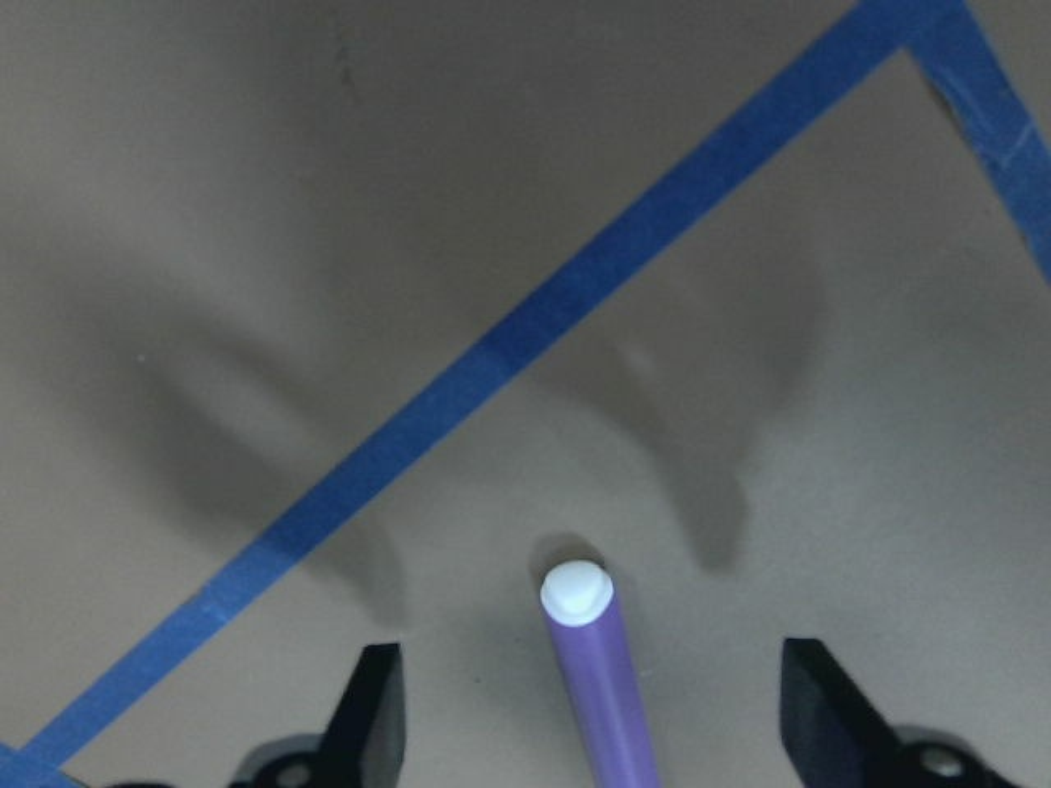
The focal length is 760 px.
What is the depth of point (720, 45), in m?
0.12
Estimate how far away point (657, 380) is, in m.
0.14
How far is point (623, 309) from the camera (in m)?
0.14
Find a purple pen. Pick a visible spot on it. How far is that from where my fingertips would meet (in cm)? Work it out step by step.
Where the fingertips would meet: pixel (589, 670), depth: about 16.0 cm
Purple pen: pixel (578, 598), depth: about 15.3 cm
Ahead = object depth - fingertip depth = 15.3 - 16.0 = -0.7 cm
Right of the fingertips: about -0.3 cm
Down from the fingertips: about -1.7 cm
Straight-line distance = sqrt(ahead^2 + right^2 + down^2) = sqrt((-0.7)^2 + (-0.3)^2 + (-1.7)^2) = 1.9 cm
